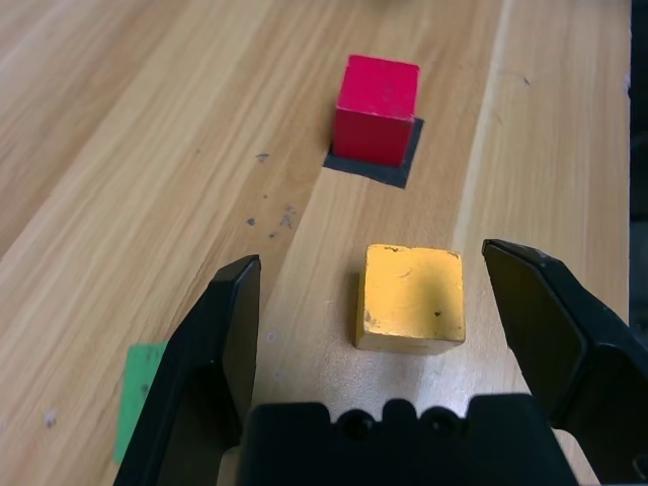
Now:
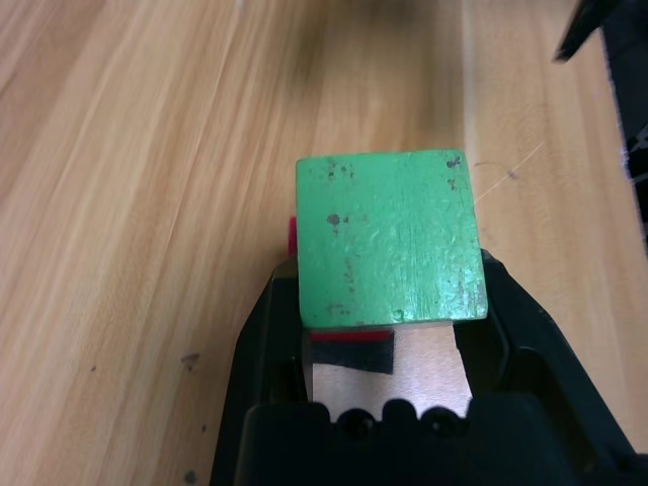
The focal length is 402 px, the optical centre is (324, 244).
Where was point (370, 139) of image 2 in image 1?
[417, 45]
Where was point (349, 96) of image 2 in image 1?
[407, 16]
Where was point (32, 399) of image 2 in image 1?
[158, 161]
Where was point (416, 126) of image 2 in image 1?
[455, 41]
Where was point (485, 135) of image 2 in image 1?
[510, 53]
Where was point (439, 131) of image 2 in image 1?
[473, 46]
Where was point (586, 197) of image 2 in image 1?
[586, 105]
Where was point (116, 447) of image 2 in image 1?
[207, 196]
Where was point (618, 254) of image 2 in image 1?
[603, 146]
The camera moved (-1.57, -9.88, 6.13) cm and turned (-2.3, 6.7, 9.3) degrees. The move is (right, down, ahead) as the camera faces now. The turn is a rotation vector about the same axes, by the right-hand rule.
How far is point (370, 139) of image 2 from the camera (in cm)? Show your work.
Match in image 1: (417, 45)
Lens distortion: small
Without the rotation = (417, 45) rotated by (2.3, -6.7, -9.3) degrees = (336, 19)
Shift in y = 19 - 139 = -120 px
Pixels from centre = 19 - 244 = -225 px
Depth = (focal length * move down - pixels from centre * move ahead) / shift = (402 * (-9.88) - (-225) * 6.13) / (-120) = (-3971.76 - (-1379.25)) / (-120) = -2592.51 / (-120) = 21.6 cm
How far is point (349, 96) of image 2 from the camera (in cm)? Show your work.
Match in image 1: (407, 16)
Lens distortion: small
Without the rotation = (407, 16) rotated by (2.3, -6.7, -9.3) degrees = (321, -10)
Shift in y = -10 - 96 = -106 px
Pixels from centre = -10 - 244 = -254 px
Depth = (focal length * move down - pixels from centre * move ahead) / shift = (402 * (-9.88) - (-254) * 6.13) / (-106) = (-3971.76 - (-1557.02)) / (-106) = -2414.74 / (-106) = 22.8 cm
